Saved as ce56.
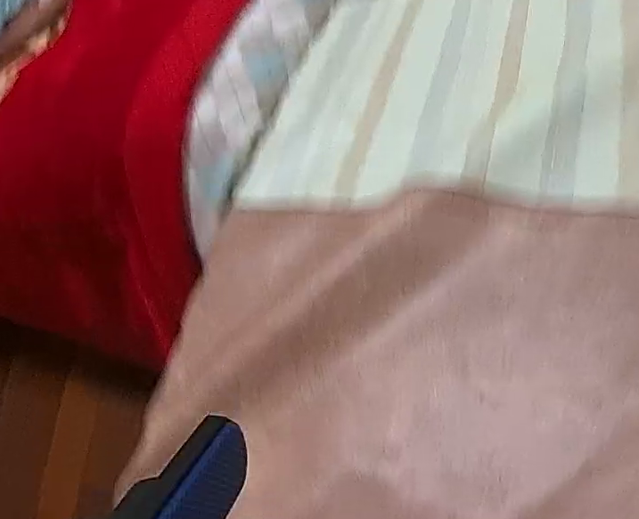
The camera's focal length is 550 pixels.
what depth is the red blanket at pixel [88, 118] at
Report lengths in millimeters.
385
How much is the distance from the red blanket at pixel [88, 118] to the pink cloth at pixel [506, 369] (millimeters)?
343
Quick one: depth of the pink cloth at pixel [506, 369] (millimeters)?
221
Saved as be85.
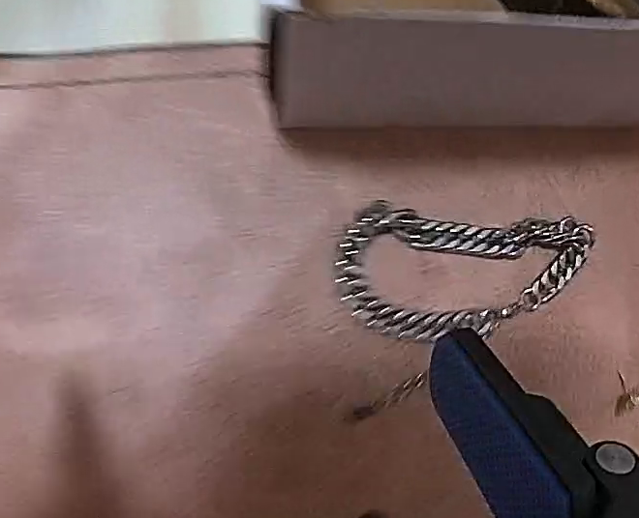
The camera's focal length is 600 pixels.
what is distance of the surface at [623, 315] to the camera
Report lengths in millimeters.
180
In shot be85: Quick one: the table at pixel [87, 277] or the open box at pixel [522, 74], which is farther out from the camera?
table
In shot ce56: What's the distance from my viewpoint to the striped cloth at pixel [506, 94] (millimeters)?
298
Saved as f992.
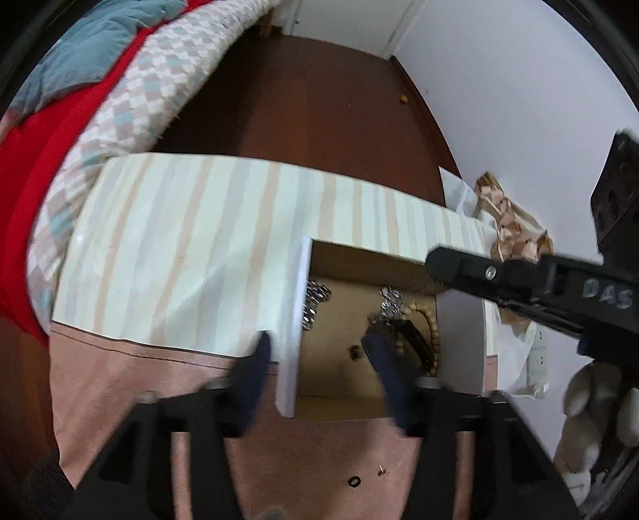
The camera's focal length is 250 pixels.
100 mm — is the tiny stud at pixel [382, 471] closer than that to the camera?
No
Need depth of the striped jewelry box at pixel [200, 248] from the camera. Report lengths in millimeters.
211
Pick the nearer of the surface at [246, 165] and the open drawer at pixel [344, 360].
open drawer at pixel [344, 360]
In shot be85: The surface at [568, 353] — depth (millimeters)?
177
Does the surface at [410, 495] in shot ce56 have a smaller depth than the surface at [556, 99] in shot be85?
No
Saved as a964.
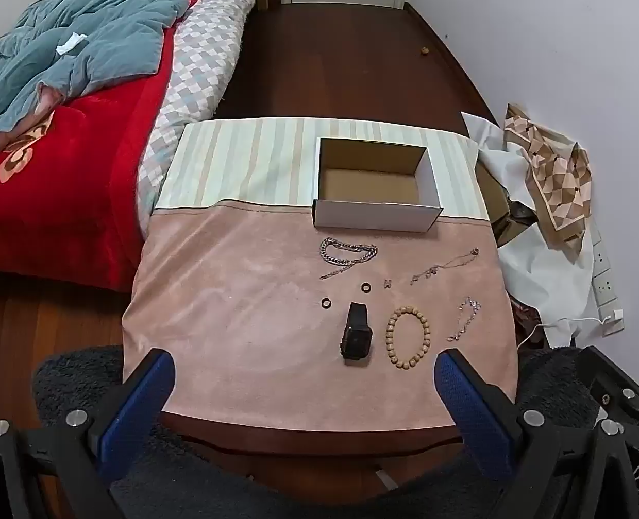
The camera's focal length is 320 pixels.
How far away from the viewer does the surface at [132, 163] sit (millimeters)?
456
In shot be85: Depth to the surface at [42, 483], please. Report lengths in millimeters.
157
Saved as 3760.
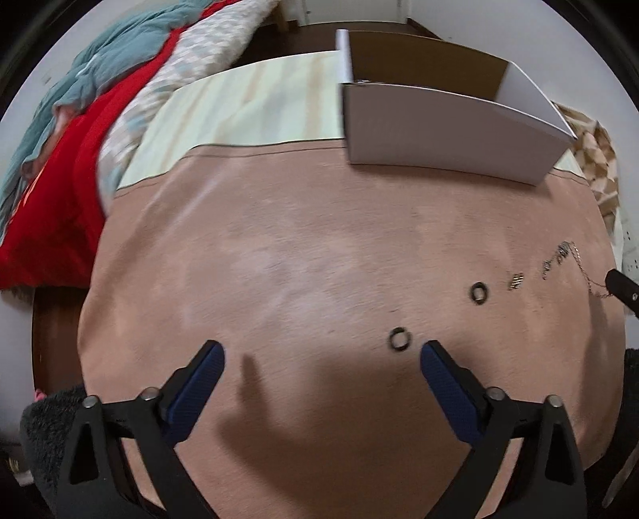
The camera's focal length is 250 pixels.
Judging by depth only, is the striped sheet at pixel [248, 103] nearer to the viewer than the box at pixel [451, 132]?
No
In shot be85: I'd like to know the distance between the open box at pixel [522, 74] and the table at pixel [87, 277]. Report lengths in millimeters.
135
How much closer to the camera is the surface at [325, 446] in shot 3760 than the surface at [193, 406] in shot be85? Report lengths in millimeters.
49
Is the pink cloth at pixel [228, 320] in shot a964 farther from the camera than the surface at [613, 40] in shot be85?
Yes
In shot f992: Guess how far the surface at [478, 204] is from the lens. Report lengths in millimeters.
727
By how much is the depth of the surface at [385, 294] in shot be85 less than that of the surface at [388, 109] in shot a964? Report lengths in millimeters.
1091
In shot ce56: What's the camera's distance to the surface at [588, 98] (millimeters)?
266
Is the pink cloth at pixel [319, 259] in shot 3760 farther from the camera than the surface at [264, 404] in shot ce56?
No
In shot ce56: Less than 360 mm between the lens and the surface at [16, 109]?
No
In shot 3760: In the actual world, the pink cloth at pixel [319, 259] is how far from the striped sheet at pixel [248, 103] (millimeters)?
191
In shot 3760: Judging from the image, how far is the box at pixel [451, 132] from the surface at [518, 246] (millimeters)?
96
